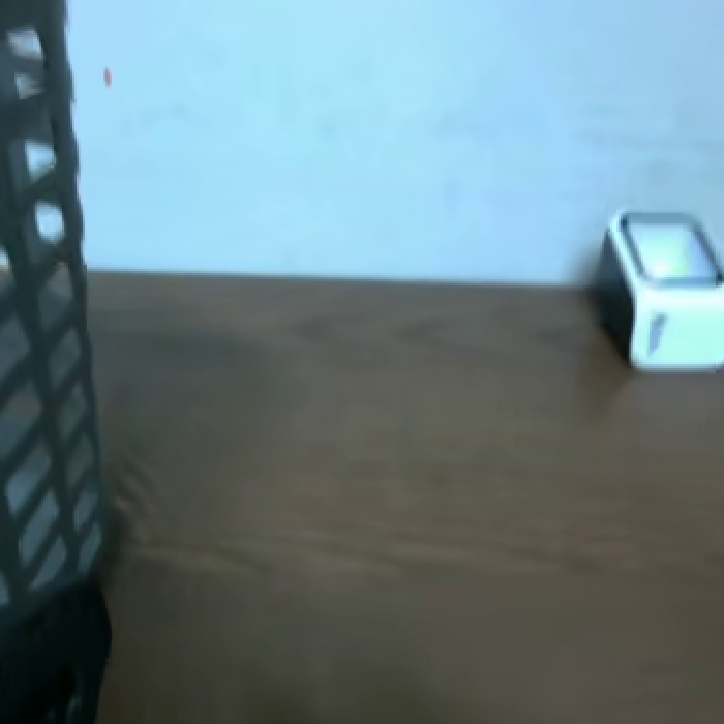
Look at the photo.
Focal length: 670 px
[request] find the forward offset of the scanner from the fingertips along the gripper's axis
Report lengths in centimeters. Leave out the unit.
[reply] 39.4
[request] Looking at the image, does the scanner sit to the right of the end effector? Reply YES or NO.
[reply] YES
